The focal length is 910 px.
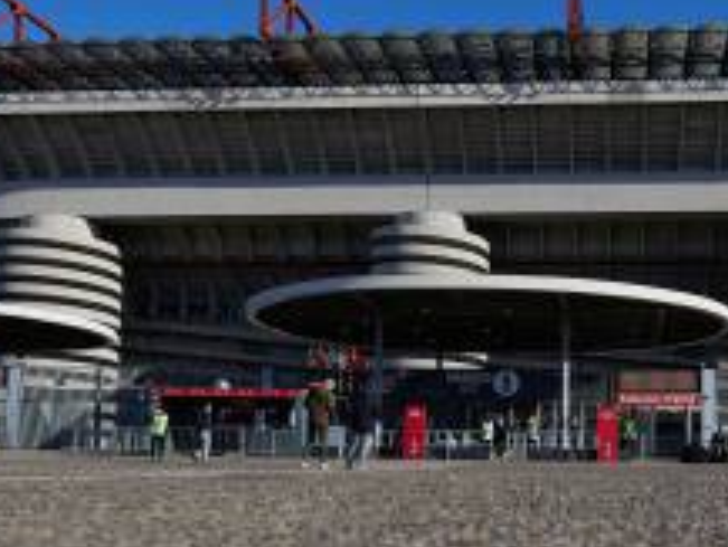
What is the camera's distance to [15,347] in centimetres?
4226

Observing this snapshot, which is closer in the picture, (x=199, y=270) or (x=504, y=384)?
(x=504, y=384)

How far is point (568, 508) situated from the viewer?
6.02 metres

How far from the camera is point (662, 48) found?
3724cm

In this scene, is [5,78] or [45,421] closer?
[45,421]

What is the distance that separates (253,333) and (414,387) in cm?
1518

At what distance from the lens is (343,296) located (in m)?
29.8

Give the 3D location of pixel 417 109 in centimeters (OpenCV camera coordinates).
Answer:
(260, -682, 4049)

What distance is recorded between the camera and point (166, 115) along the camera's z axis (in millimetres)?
44130

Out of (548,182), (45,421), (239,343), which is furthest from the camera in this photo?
(239,343)

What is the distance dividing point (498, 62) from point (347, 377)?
15.0 meters

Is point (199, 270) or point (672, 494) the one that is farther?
point (199, 270)

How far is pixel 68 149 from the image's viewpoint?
46.6 meters

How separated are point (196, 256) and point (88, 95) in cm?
888

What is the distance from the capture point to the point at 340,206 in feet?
141

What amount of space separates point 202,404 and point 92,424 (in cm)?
465

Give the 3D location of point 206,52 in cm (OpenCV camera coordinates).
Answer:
(-612, -898, 4227)

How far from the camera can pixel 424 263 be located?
134 ft

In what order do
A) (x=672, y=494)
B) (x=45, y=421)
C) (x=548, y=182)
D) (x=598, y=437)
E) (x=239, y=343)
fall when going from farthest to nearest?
(x=239, y=343)
(x=548, y=182)
(x=45, y=421)
(x=598, y=437)
(x=672, y=494)

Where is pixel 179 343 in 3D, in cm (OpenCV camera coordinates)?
(-934, 403, 5107)

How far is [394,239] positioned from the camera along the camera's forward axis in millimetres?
41148

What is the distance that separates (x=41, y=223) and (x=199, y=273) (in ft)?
26.4

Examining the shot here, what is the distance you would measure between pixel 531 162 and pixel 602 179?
3.32 meters
